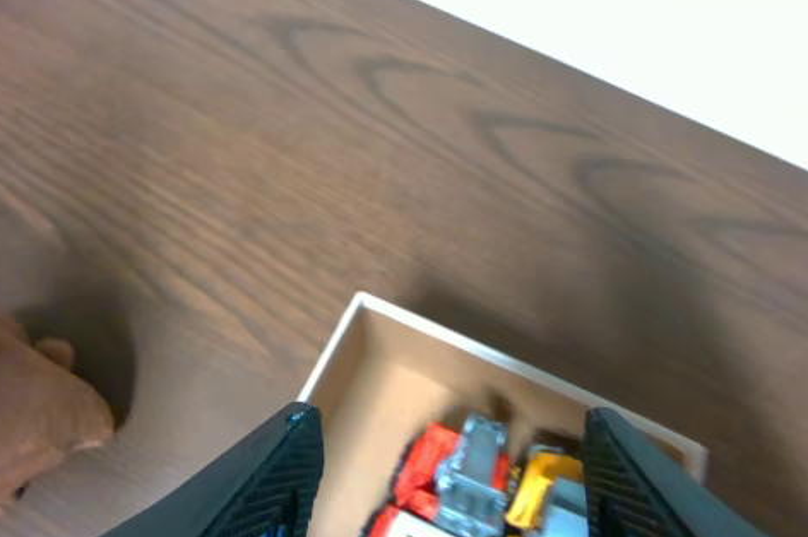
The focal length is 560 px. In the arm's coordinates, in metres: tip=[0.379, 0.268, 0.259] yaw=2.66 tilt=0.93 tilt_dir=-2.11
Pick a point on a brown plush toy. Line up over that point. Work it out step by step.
Brown plush toy: pixel (2, 411)
Going straight down, the gripper lands at: (415, 513)
Gap right in the picture ≈ -0.202 m
Gap up in the picture ≈ 0.040 m
Picture right, in the arm's axes = (cos(yaw), sin(yaw)) = (cos(2.66), sin(2.66)) = (-0.886, 0.463)
Picture up, in the arm's axes = (-sin(yaw), cos(yaw)) = (-0.463, -0.886)
Move = gap right · picture right + gap up · picture up = -0.202 · (-0.886, 0.463) + 0.040 · (-0.463, -0.886) = (0.160, -0.129) m
Goal = tip + move = (0.379, 0.268) + (0.160, -0.129) = (0.539, 0.139) m
Distance to move = √(0.160² + (-0.129)²) = 0.206 m
Lined up before the move (within 0.02 m)? 0.206 ≥ 0.02, so no
